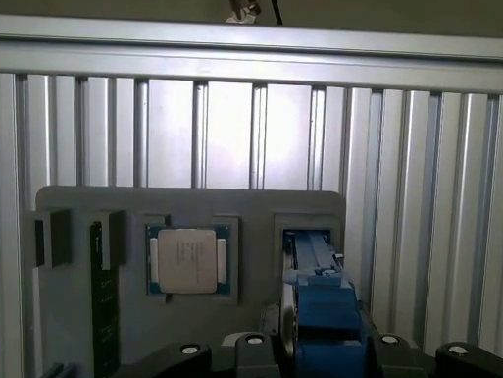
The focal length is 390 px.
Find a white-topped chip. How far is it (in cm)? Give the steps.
Pixel: (186, 250)
Opposite edges: (187, 229), (187, 293)
Size in the image = 293 - 229 = 64 px
Actual size ≈ 4.2 cm
Depth = focal length · actual size / size in the image = 390 · 4.2 / 64 = 25.6 cm
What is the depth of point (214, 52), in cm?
25.5
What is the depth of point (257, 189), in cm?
25.8
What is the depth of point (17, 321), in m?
0.271
